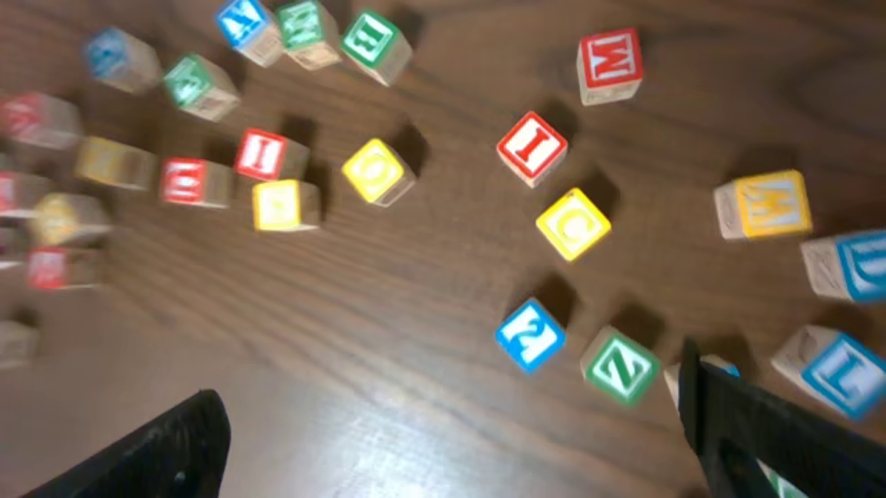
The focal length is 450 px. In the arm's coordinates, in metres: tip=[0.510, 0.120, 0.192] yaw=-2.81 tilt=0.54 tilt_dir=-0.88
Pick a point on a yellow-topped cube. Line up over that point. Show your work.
Yellow-topped cube: at (573, 223)
Where the gripper would land: (501, 330)
Offset right in the image ≈ 0.041 m
Offset up in the image ≈ 0.060 m
Image right, in the arm's axes = (cos(yaw), sin(yaw)) = (cos(-2.81), sin(-2.81)) = (-0.946, -0.326)
Image up, in the arm's axes = (-sin(yaw), cos(yaw)) = (0.326, -0.946)
Move = offset right × image right + offset up × image up = 0.041 × (-0.946, -0.326) + 0.060 × (0.326, -0.946) = (-0.019, -0.070) m
Goal = tip + move = (0.510, 0.120) + (-0.019, -0.070) = (0.491, 0.050) m
Length of the move = √((-0.019)² + (-0.070)²) = 0.073 m
Lined up before moving (within 0.02 m)? 0.073 ≥ 0.02, so no
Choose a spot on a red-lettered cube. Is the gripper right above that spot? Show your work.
Red-lettered cube: at (611, 61)
Where the gripper would land: (501, 330)
Offset right in the image ≈ 0.063 m
Offset up in the image ≈ 0.149 m
Image right, in the arm's axes = (cos(yaw), sin(yaw)) = (cos(-2.81), sin(-2.81)) = (-0.946, -0.326)
Image up, in the arm's axes = (-sin(yaw), cos(yaw)) = (0.326, -0.946)
Move = offset right × image right + offset up × image up = 0.063 × (-0.946, -0.326) + 0.149 × (0.326, -0.946) = (-0.011, -0.161) m
Goal = tip + move = (0.510, 0.120) + (-0.011, -0.161) = (0.499, -0.041) m
Length of the move = √((-0.011)² + (-0.161)²) = 0.161 m
Lined up (within 0.02 m)? 0.161 ≥ 0.02, so no
